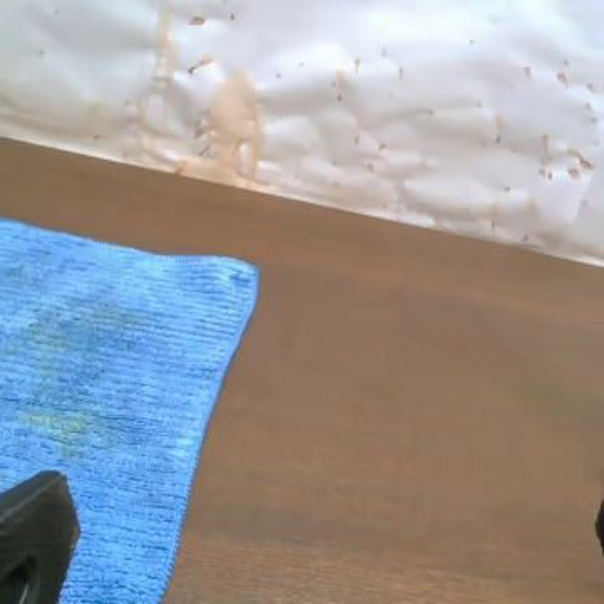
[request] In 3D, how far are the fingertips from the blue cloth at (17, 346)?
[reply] 11.9 in
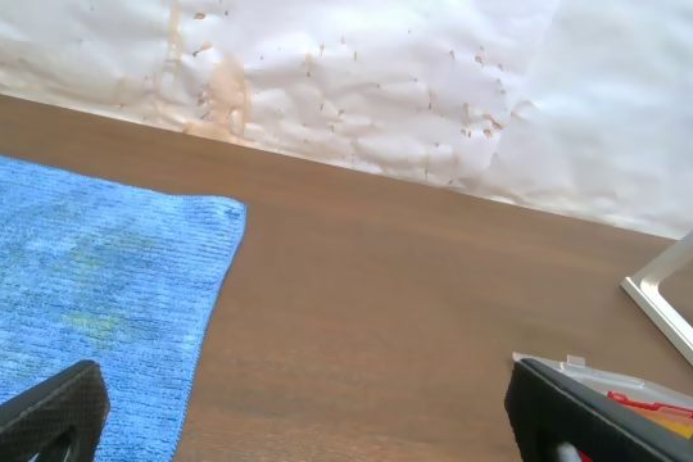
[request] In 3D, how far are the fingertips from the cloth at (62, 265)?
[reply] 11.9 in
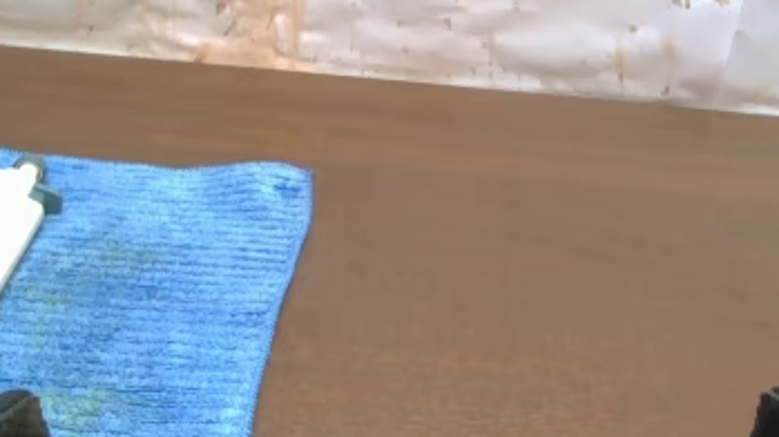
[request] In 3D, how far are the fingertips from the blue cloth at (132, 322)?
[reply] 10.6 in
